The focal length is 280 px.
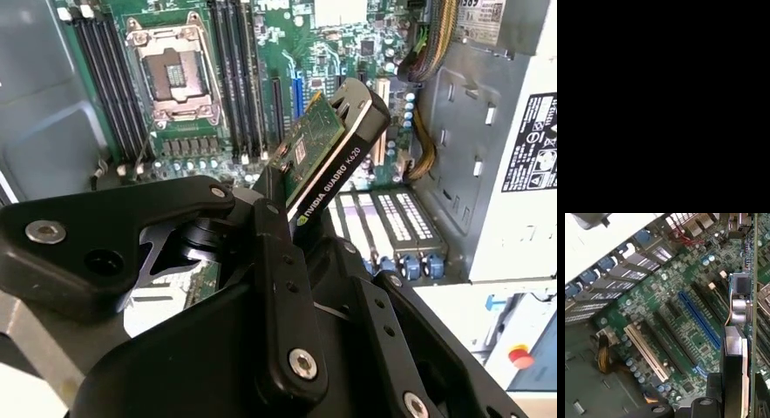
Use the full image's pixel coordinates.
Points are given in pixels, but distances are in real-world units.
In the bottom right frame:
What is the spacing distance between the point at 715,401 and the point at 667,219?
21.7 centimetres

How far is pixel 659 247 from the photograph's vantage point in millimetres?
287

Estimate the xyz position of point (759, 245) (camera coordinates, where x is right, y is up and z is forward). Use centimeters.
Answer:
(11.7, 9.0, 34.5)

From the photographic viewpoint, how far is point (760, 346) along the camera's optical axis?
0.362 metres

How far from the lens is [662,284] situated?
377 mm

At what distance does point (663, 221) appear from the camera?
282 mm

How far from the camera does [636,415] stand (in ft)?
0.356

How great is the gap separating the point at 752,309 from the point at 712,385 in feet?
0.142

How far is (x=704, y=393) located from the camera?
382 mm

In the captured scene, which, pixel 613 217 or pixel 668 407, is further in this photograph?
pixel 613 217

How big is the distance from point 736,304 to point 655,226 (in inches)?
5.53

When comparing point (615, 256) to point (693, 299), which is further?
point (693, 299)

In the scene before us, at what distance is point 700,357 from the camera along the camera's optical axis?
0.377 m

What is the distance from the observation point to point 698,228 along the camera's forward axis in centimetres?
34.8

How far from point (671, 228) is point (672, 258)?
5.3 centimetres

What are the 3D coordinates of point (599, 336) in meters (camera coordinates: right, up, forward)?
(-0.084, -0.025, 0.376)

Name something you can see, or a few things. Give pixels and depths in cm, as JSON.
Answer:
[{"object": "gpu", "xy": [741, 314], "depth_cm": 15.3}]

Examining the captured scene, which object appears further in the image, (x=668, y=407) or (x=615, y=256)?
(x=615, y=256)
